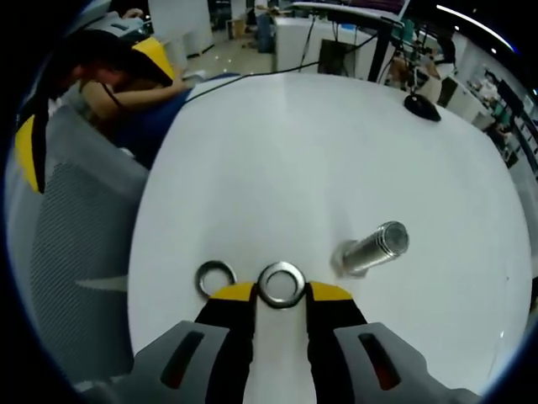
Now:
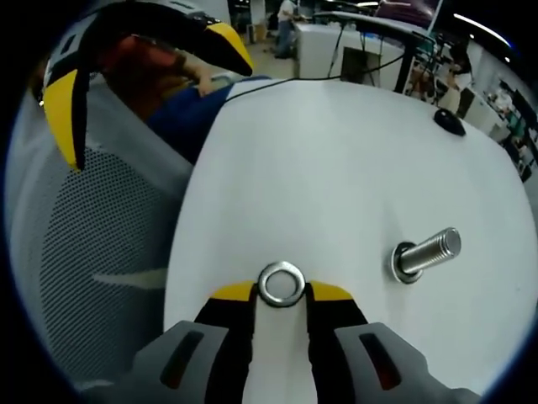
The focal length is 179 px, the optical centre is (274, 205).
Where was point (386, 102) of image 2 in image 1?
[353, 90]
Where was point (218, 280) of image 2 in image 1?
[169, 280]
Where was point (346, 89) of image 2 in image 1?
[309, 80]
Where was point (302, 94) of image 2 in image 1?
[260, 89]
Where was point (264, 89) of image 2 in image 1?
[222, 87]
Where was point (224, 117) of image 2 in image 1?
[184, 118]
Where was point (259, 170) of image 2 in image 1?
[207, 170]
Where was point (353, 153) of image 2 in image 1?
[305, 145]
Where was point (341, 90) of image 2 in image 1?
[303, 82]
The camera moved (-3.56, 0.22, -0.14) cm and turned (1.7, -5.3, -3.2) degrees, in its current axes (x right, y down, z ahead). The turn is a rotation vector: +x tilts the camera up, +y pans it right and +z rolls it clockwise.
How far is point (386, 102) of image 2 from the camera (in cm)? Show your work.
Match in image 1: (353, 90)
Lens distortion: too large to triangulate
Estimated depth: about 24.6 cm
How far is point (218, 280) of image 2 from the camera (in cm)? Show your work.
Match in image 1: (169, 280)
Lens distortion: too large to triangulate
Estimated depth: about 13.0 cm
